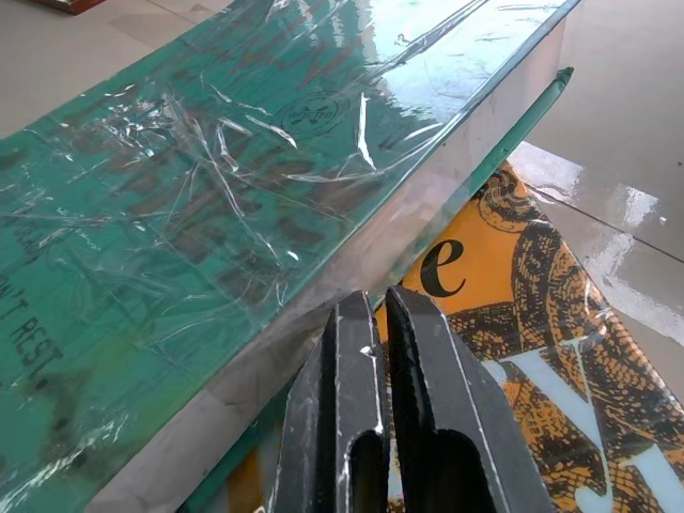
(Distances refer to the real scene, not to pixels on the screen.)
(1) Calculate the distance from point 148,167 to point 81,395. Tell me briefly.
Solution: Around 7.1 cm, point to point.
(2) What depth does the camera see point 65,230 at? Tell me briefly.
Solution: 11.6 cm or so.
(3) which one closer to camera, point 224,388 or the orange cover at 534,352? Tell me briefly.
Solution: Closer: point 224,388
